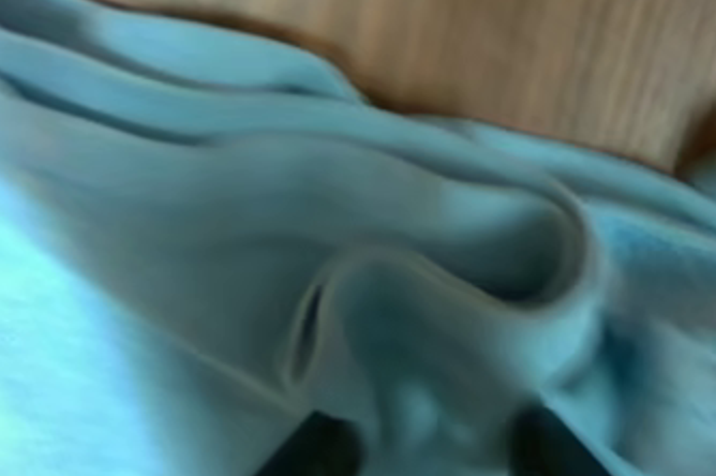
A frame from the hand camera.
Query: Sideways distance, fingertips to the fabric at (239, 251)?
A: left by 27 mm
B: right by 27 mm
Result: A: left by 27 mm
Query: How much do I need to move up or down, in my own frame, to center the gripper on the fabric?
A: up by 22 mm
B: down by 22 mm
Result: A: up by 22 mm
Query: Determine the axial distance between the fingertips and the fabric.
Result: 13 mm
